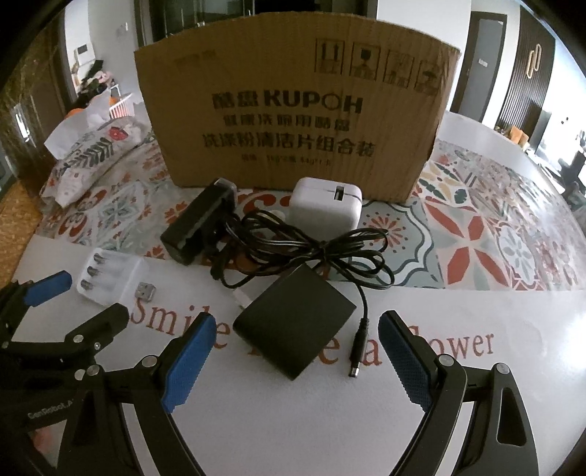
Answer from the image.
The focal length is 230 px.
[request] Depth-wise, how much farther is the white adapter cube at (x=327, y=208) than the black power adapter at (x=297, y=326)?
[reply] 2.7 cm.
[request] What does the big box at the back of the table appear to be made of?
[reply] It appears to be made of brown cardboard.
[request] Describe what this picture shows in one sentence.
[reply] Black gripper fingers with blue tips reach towards black and white adapters and a bundled black cable on a white table, with a brown cardboard box behind them.
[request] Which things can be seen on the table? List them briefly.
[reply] Cardboard box, black and white adapters, black cable, patterned cloth, plastic packet
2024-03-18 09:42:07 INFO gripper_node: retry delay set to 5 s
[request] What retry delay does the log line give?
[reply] The log line gives a retry delay of 5 s.
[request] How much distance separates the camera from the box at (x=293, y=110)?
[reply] 12.8 cm.
